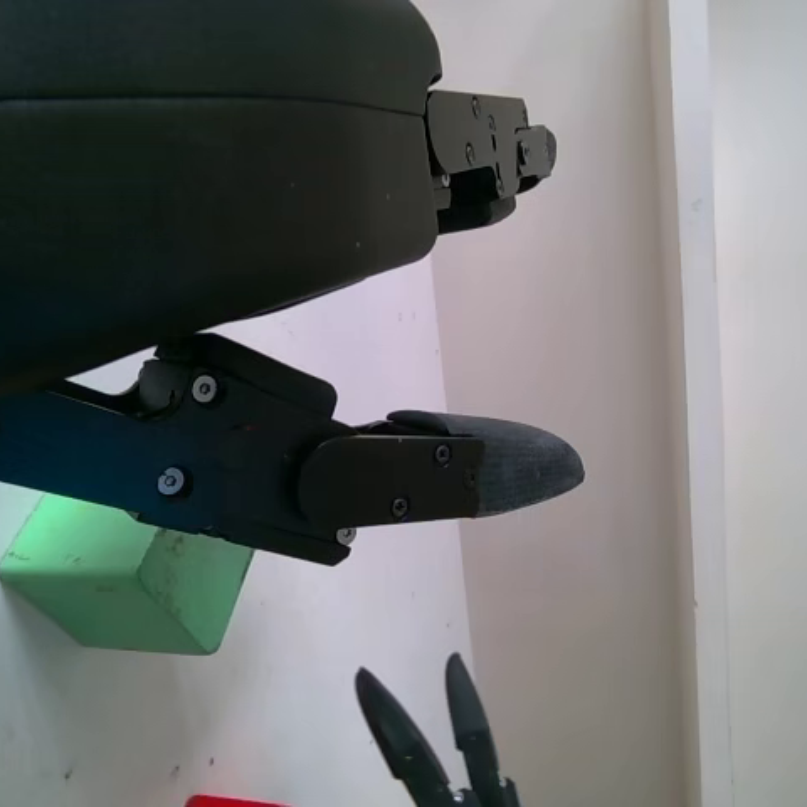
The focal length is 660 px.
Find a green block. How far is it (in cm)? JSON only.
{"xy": [131, 580], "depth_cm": 15.1}
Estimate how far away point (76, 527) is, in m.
0.17
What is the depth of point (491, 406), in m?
0.59
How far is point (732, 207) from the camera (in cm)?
55.2
